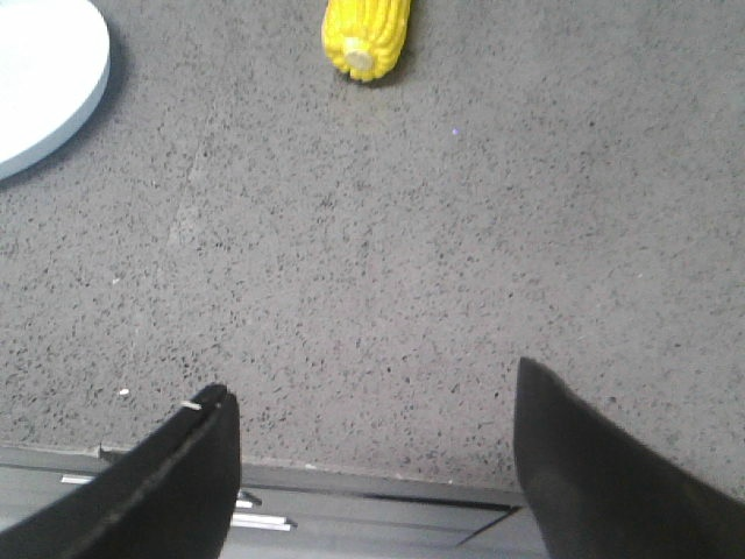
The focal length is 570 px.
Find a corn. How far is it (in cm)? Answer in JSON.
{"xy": [363, 32], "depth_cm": 34.3}
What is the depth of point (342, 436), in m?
0.262
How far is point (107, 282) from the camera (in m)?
0.306
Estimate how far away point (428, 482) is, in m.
0.252
